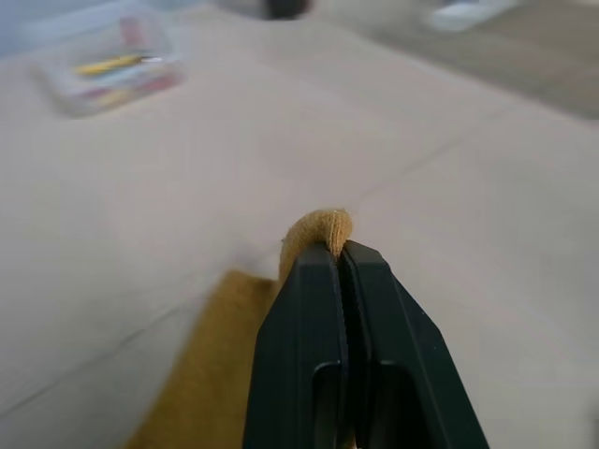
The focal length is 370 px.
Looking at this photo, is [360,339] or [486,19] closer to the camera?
[360,339]

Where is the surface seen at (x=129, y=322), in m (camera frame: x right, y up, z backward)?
(-0.078, -0.044, -0.166)

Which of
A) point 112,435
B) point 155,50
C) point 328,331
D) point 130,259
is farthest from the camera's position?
point 155,50

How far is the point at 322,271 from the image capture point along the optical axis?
74 mm

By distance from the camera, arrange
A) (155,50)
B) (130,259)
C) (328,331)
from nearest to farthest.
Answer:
(328,331) < (130,259) < (155,50)

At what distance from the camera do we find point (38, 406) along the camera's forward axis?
0.468 feet

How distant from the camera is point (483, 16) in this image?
36.6 centimetres

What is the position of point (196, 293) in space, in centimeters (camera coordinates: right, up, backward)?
(-5.0, -3.2, -17.4)

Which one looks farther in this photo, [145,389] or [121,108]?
[121,108]

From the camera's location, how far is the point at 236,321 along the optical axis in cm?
16.0

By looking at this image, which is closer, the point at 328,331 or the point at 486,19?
the point at 328,331

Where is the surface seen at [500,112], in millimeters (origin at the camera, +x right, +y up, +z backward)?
(143, 82, -264)

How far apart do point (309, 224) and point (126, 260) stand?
5.22 inches

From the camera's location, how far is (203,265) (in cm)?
18.6

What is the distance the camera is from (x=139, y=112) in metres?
0.30

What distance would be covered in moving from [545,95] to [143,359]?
0.32m

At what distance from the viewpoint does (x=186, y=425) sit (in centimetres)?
13.3

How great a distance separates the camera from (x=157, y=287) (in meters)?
0.18

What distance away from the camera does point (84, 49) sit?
36.2 centimetres

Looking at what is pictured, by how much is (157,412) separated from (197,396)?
1.6 cm

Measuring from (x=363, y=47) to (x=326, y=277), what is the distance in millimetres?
353

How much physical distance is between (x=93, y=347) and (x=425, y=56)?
1.134 ft

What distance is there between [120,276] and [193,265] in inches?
1.47
